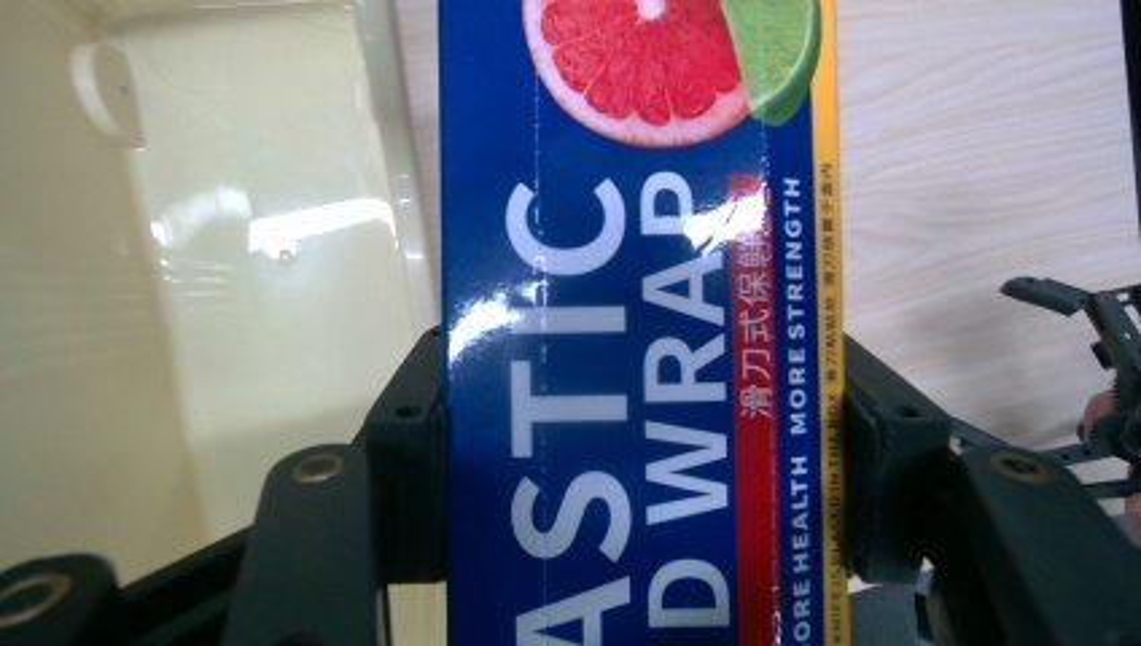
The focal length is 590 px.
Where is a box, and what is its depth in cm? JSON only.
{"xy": [644, 154], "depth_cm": 7.8}
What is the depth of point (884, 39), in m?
0.404
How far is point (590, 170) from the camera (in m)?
0.078
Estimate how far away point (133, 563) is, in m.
0.263
